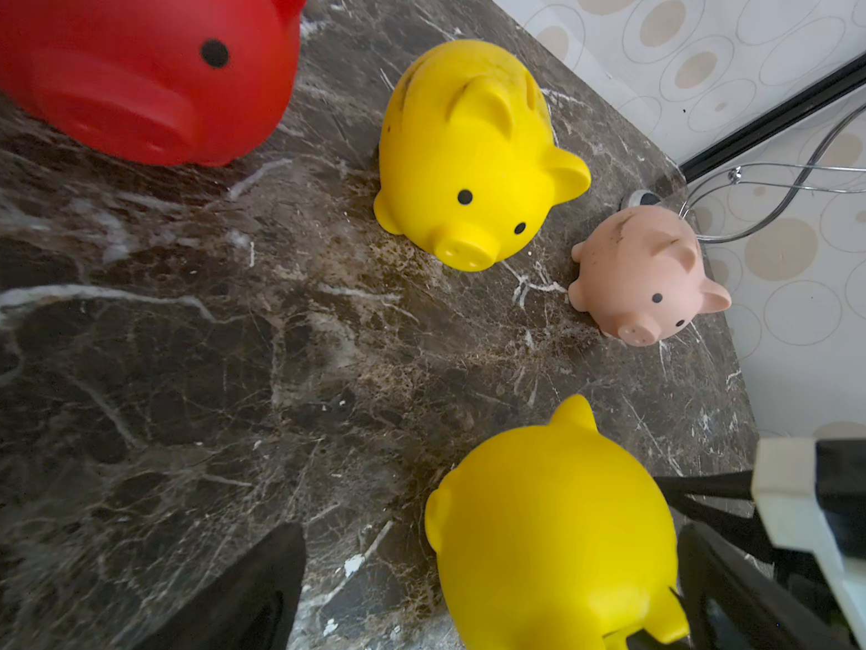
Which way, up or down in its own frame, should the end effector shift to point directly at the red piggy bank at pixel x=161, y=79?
up
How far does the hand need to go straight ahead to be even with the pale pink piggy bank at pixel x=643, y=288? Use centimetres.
21.4
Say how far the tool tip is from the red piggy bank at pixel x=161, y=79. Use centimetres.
15.8
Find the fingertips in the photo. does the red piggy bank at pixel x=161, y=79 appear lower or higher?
higher
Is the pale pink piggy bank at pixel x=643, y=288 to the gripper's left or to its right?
right
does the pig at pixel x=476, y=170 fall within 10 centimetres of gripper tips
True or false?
false
